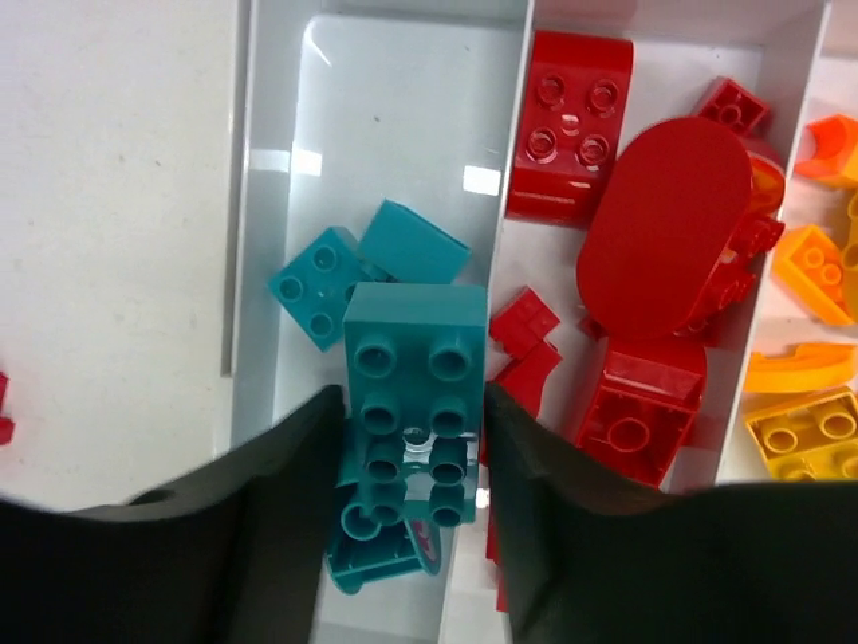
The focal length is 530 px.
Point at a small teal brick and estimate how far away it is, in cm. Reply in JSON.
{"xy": [404, 244], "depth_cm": 16.5}
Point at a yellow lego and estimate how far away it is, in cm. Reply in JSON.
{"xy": [806, 436], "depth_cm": 17.2}
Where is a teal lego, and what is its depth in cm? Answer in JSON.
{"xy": [314, 287], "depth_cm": 18.0}
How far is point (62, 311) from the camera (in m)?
0.225
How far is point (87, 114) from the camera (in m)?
0.208
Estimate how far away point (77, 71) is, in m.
0.205
